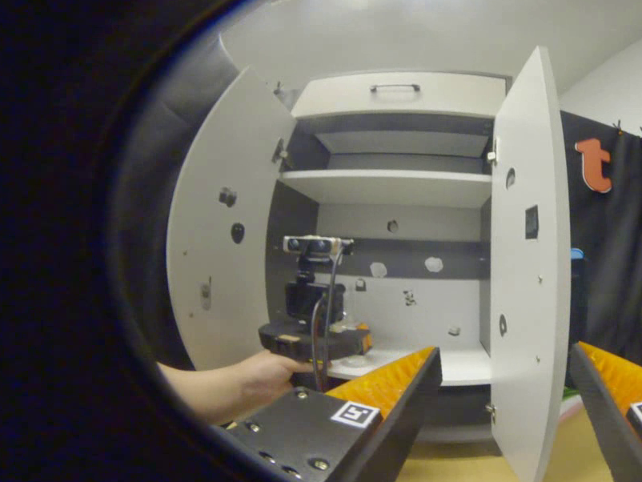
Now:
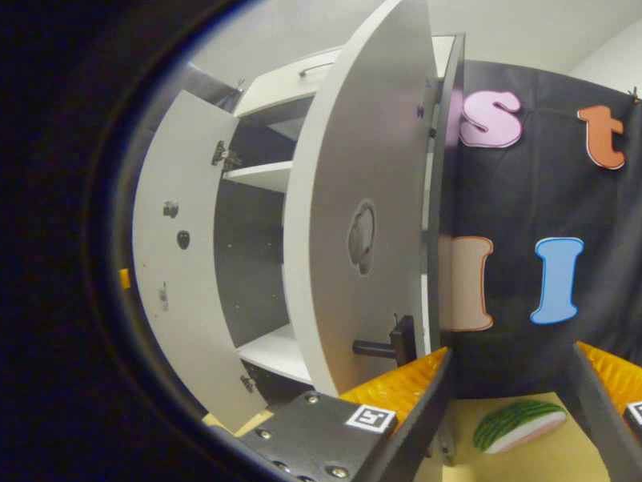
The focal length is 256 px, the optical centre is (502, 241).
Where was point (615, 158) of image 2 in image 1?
[605, 183]
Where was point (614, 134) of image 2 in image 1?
[603, 162]
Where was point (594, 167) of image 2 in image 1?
[588, 191]
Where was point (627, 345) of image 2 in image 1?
[622, 340]
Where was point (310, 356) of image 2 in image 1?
[552, 283]
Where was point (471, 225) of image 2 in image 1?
hidden
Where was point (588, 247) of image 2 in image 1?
[586, 257]
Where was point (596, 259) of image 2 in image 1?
[591, 269]
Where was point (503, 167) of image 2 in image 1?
hidden
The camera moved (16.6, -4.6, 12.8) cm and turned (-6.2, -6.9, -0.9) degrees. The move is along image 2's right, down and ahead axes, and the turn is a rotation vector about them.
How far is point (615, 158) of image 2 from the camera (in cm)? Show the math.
Match in image 1: (605, 183)
Lens distortion: too large to triangulate
Estimated depth ≈ 79.5 cm
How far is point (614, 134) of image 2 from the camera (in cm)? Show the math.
Match in image 1: (603, 162)
Lens distortion: too large to triangulate
Estimated depth ≈ 80.5 cm
